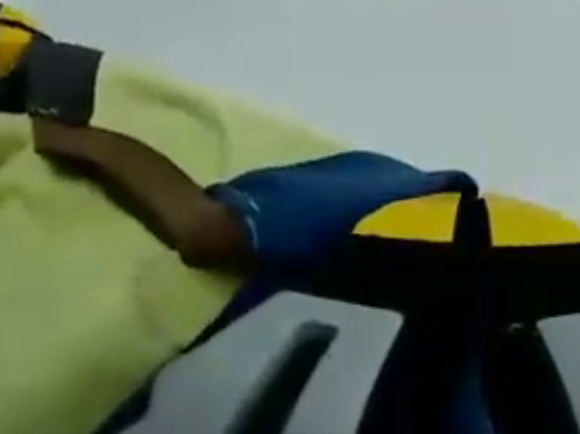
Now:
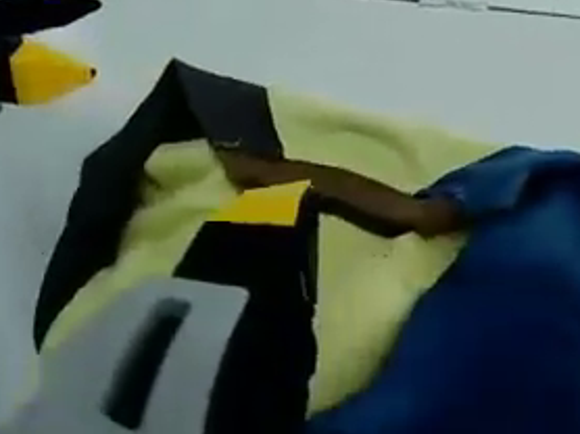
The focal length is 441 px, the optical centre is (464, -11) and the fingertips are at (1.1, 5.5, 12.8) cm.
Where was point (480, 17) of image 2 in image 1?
out of view
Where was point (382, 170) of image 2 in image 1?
[190, 152]
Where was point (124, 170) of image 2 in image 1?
out of view
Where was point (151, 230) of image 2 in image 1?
out of view
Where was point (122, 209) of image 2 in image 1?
out of view
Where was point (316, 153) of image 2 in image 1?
[131, 125]
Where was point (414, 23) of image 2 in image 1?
out of view
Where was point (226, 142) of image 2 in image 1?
[42, 109]
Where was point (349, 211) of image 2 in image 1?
[135, 205]
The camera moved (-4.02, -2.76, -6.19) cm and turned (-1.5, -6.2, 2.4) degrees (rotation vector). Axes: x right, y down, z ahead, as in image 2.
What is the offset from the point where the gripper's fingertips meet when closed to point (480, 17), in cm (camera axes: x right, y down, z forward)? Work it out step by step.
Same point in image 1: out of view, so can't triangulate
Depth ~ 30.0 cm
Right of the camera = (x - centre x) * depth / focal length = (480 - 464) * 30.0 / 441 = 1.1 cm
Down from the camera = (y - centre y) * depth / focal length = (17 - (-11)) * 30.0 / 441 = 1.9 cm
From the fingertips = (right, down, depth) - fingertips = (1.1, 1.9, 30.0) - (1.1, 5.5, 12.8) = (0.0, -3.6, 17.2) cm
Between the fingers? no
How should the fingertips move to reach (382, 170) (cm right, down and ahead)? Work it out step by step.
Same point in image 1: (190, 152)
Lens distortion: too large to triangulate
Depth ~ 19.9 cm
Right of the camera ~ -4.0 cm
Down from the camera ~ 8.8 cm
From the fingertips = (right, down, depth) - fingertips = (-4.0, 8.8, 19.9) - (1.1, 5.5, 12.8) = (-5.1, 3.3, 7.1) cm
Between the fingers? no
